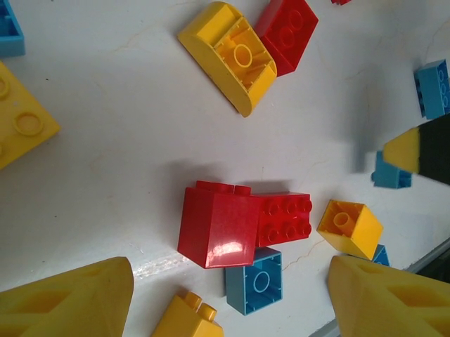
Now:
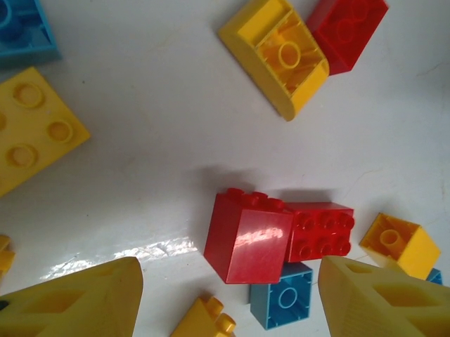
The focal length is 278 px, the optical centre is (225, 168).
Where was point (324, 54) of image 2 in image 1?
[271, 56]
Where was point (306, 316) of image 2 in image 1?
[280, 297]
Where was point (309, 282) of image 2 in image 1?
[279, 264]
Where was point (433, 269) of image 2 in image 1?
[378, 245]
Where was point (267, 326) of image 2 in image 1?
[245, 312]
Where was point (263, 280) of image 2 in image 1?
[239, 263]
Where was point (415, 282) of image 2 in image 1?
on the gripper
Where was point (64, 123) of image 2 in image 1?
[33, 114]
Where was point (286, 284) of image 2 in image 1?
[258, 269]
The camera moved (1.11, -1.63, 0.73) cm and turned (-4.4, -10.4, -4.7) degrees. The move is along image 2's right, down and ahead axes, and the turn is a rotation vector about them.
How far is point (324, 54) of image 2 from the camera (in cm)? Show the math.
Same point in image 1: (271, 56)
Lens distortion: small
Without the rotation = (271, 56) rotated by (4.4, 10.4, 4.7) degrees = (339, 30)
Parallax in y = 30 - 54 = -24 px
Pixels from centre = 30 - 168 = -138 px
Depth = (focal length * move down - pixels from centre * move ahead) / parallax = (278 * (-1.63) - (-138) * 0.73) / (-24) = (-453.14 - (-100.74)) / (-24) = -352.4 / (-24) = 14.7 cm
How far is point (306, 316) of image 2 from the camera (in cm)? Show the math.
Same point in image 1: (280, 297)
Lens distortion: small
Without the rotation = (280, 297) rotated by (4.4, 10.4, 4.7) degrees = (322, 284)
Parallax in y = 284 - 316 = -32 px
Pixels from centre = 284 - 168 = 116 px
Depth = (focal length * move down - pixels from centre * move ahead) / parallax = (278 * (-1.63) - 116 * 0.73) / (-32) = (-453.14 - 84.68) / (-32) = -537.82 / (-32) = 16.8 cm
